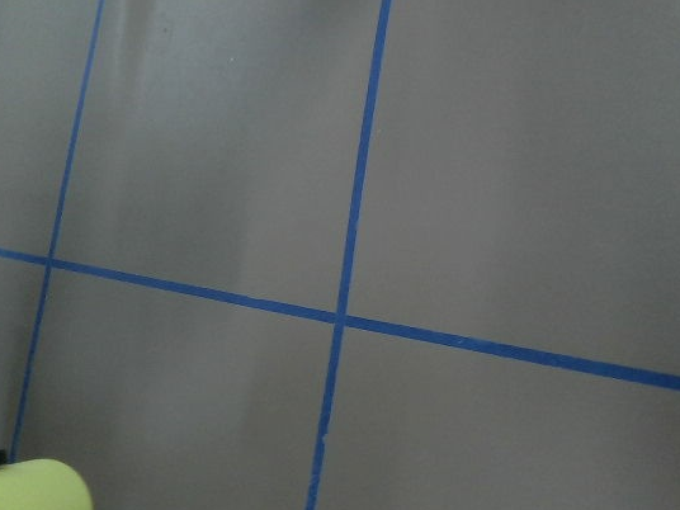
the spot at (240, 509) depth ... 542 mm
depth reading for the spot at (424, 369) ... 477 mm
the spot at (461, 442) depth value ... 456 mm
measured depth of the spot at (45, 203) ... 732 mm
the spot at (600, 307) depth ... 421 mm
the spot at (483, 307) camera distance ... 461 mm
